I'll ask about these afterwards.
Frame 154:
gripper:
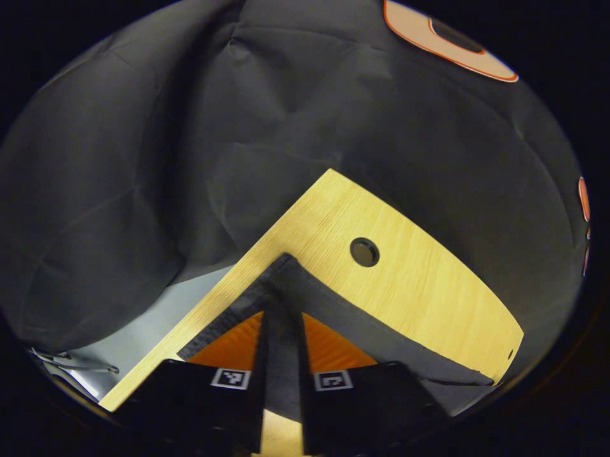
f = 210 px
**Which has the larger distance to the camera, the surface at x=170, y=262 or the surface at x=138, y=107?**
I think the surface at x=170, y=262.

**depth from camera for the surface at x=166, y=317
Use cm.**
Looks like 76.8 cm.

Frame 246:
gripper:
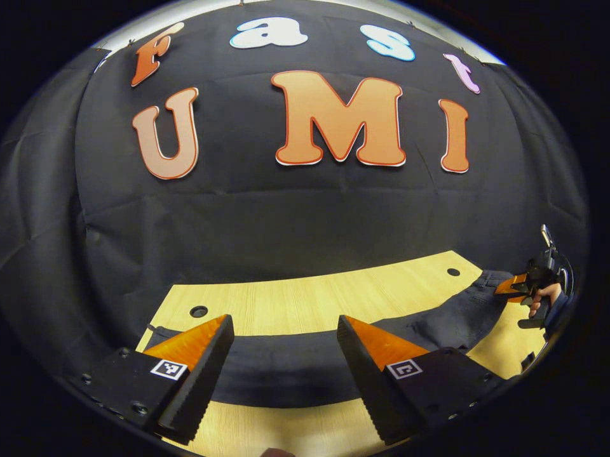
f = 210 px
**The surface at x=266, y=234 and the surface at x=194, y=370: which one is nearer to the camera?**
The surface at x=194, y=370 is nearer.

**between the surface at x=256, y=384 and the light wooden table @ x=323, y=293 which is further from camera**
The light wooden table @ x=323, y=293, by depth.

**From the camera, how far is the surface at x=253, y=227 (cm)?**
It's about 57.3 cm away.

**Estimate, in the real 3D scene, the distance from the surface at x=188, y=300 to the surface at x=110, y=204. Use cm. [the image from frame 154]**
They're about 77.1 cm apart.

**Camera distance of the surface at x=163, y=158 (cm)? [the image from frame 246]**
Roughly 45.3 cm.

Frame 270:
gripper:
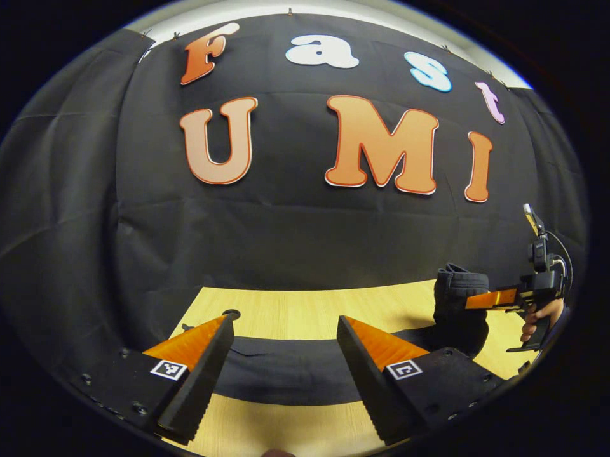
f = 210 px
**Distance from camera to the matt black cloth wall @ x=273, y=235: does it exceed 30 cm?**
yes

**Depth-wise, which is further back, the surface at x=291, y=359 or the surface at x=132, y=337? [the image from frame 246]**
The surface at x=132, y=337 is further away.

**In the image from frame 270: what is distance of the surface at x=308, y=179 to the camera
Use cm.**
Roughly 56.7 cm from the viewpoint.

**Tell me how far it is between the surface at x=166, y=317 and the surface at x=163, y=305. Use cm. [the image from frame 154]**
Roughly 7.1 cm in a straight line.

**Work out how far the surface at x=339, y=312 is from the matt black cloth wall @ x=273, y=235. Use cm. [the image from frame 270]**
Straight line: 34.7 cm.

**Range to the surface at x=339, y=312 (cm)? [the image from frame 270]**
The camera is 59.0 cm from the surface at x=339, y=312.

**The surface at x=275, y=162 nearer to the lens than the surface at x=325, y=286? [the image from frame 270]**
yes

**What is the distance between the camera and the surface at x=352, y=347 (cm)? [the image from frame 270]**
It's roughly 10.7 cm from the lens.

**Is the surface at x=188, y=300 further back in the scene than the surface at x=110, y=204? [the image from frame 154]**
yes

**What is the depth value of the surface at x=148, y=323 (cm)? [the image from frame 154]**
Around 70.5 cm.

